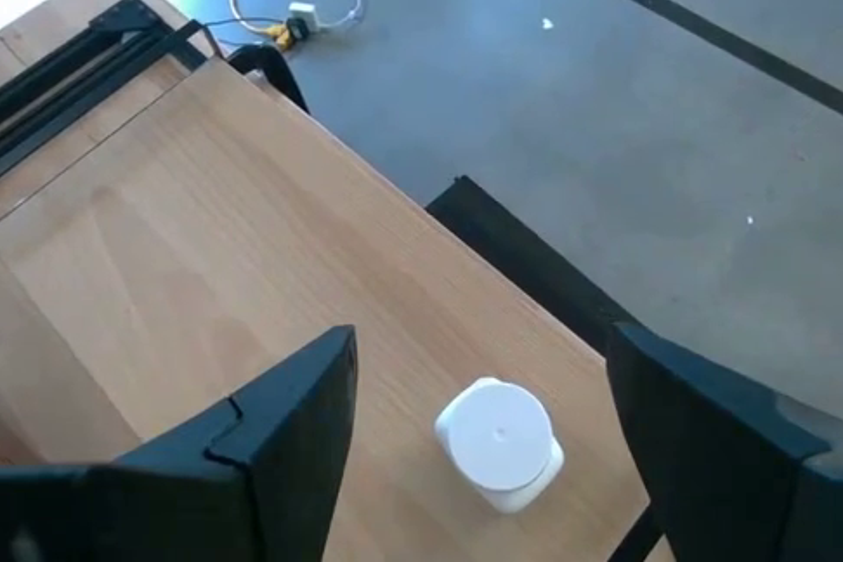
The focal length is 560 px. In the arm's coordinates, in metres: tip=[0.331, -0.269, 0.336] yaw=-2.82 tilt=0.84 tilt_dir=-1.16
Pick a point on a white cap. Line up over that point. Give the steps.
White cap: at (498, 434)
Spot straight below the gripper: (493, 439)
Error right in the image ≈ 0.002 m
Error up in the image ≈ 0.003 m
Image right, in the arm's axes = (cos(yaw), sin(yaw)) = (cos(-2.82), sin(-2.82)) = (-0.949, -0.316)
Image up, in the arm's axes = (-sin(yaw), cos(yaw)) = (0.316, -0.949)
Move = error right · image right + error up · image up = 0.002 · (-0.949, -0.316) + 0.003 · (0.316, -0.949) = (-0.001, -0.003) m
Goal = tip + move = (0.331, -0.269) + (-0.001, -0.003) = (0.330, -0.272) m
Distance to move = √((-0.001)² + (-0.003)²) = 0.003 m
Already lined up (within 0.02 m)? 0.003 < 0.02, so yes
